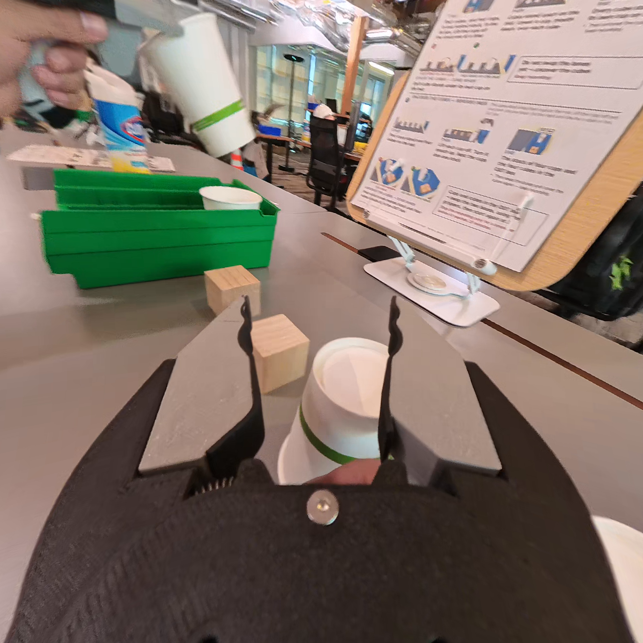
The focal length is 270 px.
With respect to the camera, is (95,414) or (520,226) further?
(520,226)

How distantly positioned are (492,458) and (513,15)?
1.737ft

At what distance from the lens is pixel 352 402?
0.448 feet

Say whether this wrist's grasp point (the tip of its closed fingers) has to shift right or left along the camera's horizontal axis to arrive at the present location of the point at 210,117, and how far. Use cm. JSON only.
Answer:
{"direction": "left", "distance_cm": 12.4}

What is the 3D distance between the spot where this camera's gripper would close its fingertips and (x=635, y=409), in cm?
44.2

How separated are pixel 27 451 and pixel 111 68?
0.330 meters

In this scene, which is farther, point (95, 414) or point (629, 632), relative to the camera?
point (95, 414)

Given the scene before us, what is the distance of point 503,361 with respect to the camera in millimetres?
368

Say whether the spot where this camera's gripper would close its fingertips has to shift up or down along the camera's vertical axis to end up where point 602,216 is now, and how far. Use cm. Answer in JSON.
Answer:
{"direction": "up", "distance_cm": 9.5}

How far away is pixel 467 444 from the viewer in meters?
0.065

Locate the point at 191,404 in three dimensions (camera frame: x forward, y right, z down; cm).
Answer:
(7.4, -3.5, 2.3)

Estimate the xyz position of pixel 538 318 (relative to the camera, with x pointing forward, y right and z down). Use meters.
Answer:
(0.486, 0.391, -0.005)

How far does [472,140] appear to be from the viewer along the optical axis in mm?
356

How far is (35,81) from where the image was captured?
0.235 metres

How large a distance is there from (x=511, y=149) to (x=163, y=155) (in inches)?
54.04

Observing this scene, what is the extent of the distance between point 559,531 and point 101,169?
1.212 m

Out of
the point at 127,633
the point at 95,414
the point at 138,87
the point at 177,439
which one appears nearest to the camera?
the point at 127,633

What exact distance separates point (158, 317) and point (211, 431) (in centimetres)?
31.8

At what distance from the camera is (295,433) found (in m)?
0.182

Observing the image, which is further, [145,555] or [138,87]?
[138,87]

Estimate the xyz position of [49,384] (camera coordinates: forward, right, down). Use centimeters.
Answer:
(23.8, -24.0, 5.6)

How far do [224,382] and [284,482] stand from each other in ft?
0.501

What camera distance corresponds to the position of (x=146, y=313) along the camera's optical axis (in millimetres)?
335

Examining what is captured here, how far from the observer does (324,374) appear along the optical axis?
149mm

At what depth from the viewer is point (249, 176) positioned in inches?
44.06

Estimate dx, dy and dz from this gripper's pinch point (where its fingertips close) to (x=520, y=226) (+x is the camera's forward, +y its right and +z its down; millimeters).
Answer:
(168, 238, -99)

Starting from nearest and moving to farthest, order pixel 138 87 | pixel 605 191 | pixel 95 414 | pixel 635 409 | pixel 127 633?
pixel 127 633 → pixel 95 414 → pixel 605 191 → pixel 635 409 → pixel 138 87
